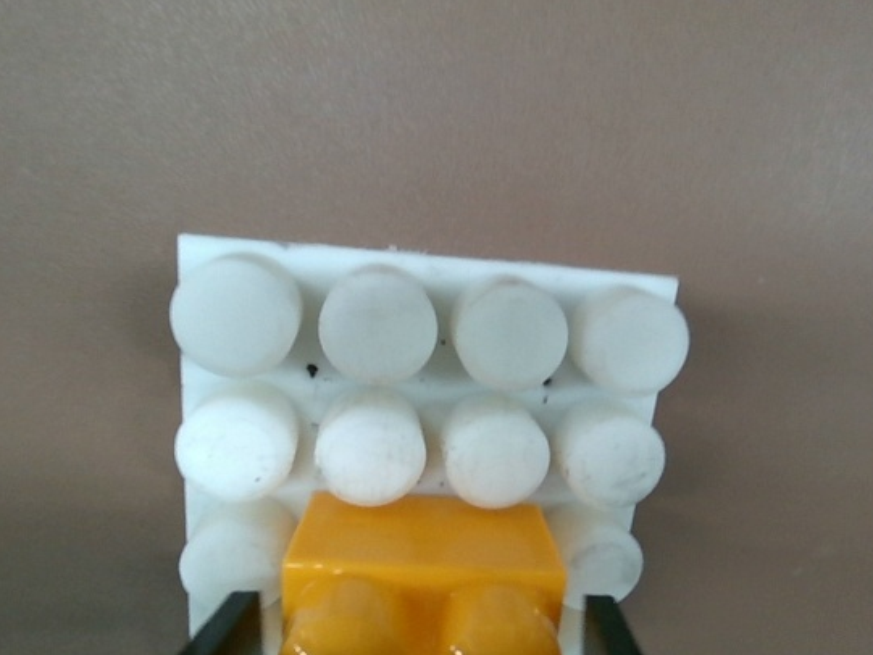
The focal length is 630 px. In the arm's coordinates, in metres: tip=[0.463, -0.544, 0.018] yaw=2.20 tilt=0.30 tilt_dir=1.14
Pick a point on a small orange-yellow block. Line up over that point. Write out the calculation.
Small orange-yellow block: pixel (413, 589)
Spot straight below the gripper: (424, 614)
Error right in the image ≈ -0.003 m
Error up in the image ≈ 0.027 m
Image right, in the arm's axes = (cos(yaw), sin(yaw)) = (cos(2.20), sin(2.20)) = (-0.589, 0.808)
Image up, in the arm's axes = (-sin(yaw), cos(yaw)) = (-0.808, -0.589)
Move = error right * image right + error up * image up = -0.003 * (-0.589, 0.808) + 0.027 * (-0.808, -0.589) = (-0.020, -0.018) m
New position = tip + move = (0.463, -0.544) + (-0.020, -0.018) = (0.443, -0.562) m
Distance to move = sqrt((-0.020)^2 + (-0.018)^2) = 0.027 m
Already lined up (within 0.02 m)? 0.027 >= 0.02, so no
